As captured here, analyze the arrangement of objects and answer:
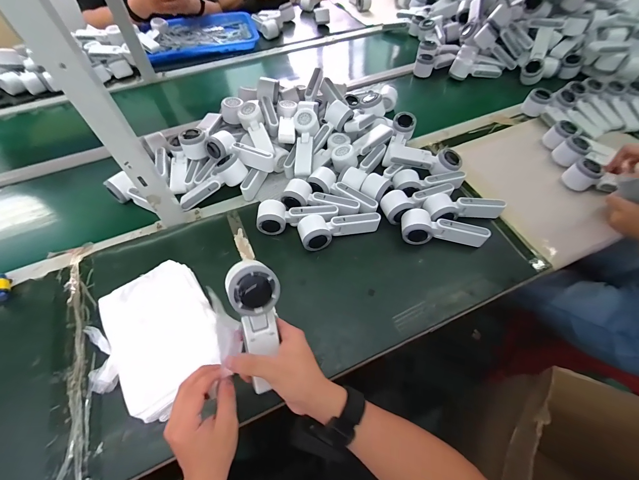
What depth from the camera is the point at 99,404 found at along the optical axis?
17.65 inches

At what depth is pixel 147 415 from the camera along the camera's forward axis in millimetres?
410

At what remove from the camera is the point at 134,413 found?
0.402 meters

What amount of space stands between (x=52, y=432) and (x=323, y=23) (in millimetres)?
1500

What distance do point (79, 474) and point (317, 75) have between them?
906mm

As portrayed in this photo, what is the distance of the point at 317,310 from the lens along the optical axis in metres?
0.519

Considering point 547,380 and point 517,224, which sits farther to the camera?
point 517,224

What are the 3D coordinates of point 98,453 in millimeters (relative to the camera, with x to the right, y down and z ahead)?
(-316, 305, 418)

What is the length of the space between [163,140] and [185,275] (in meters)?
0.411

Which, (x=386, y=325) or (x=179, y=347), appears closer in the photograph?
(x=179, y=347)

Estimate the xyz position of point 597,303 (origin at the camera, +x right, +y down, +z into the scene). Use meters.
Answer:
(0.621, 0.141, 0.652)

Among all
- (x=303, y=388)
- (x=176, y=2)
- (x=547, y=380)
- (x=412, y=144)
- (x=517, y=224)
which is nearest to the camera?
(x=303, y=388)

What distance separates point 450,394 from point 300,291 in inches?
31.91

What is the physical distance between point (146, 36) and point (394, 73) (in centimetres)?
92.7

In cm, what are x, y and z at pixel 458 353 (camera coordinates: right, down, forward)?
(49.8, 40.6, 104.5)

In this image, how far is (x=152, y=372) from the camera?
43.9cm

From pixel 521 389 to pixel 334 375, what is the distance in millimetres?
486

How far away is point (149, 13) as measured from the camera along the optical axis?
1076 millimetres

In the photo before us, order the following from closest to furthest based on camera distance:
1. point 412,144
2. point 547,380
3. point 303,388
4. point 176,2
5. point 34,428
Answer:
1. point 303,388
2. point 34,428
3. point 547,380
4. point 412,144
5. point 176,2

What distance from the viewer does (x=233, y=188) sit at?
66.2 centimetres

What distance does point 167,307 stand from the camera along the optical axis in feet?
1.645

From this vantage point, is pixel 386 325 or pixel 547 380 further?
pixel 547 380

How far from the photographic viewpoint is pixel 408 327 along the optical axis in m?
0.512
